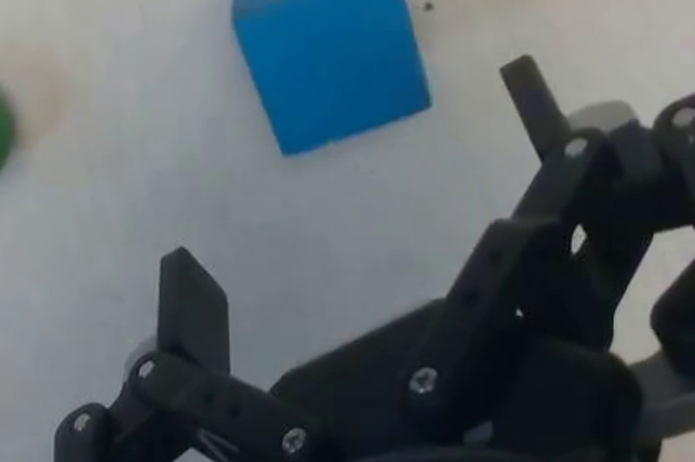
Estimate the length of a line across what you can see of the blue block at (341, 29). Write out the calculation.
Real size ≈ 4.8 cm
Edges: (247, 62), (406, 7)
Size in the image = sqrt((406 - 247)^2 + (62 - 7)^2) = 168 px
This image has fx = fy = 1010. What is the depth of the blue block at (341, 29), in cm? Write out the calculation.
Distance = focal length * real size / size in the image = 1010 * 4.8 / 168 = 28.9 cm
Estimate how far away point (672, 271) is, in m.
0.40
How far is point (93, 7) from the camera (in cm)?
34.7
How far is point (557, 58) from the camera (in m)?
0.35
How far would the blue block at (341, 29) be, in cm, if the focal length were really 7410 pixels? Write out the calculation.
Distance = focal length * real size / size in the image = 7410 * 4.8 / 168 = 211.7 cm
